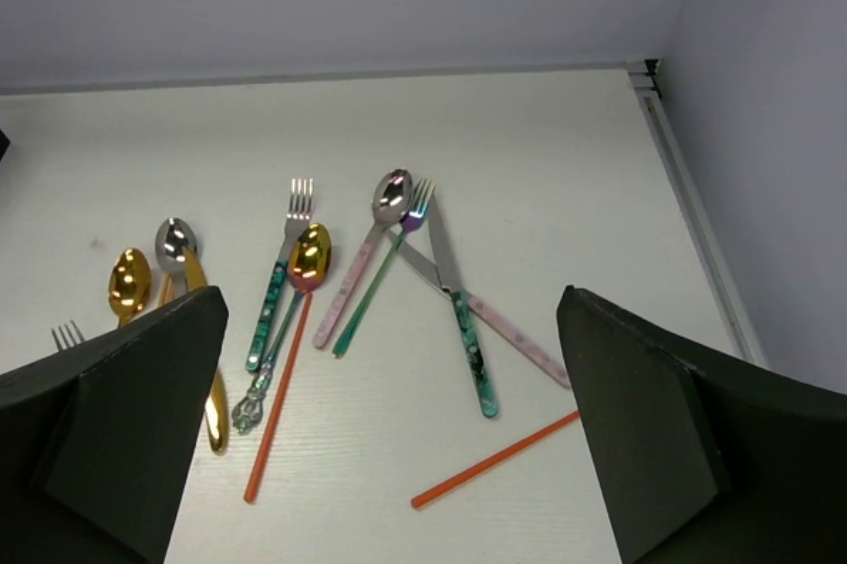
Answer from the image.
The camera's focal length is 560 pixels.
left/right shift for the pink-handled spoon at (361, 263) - left: 0.027 m
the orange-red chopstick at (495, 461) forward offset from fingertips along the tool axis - 0.062 m
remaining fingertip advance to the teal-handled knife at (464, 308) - 0.190 m
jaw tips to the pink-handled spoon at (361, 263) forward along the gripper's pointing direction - 0.246 m
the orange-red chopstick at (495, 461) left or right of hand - right
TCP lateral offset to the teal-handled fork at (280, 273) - left: 0.105 m
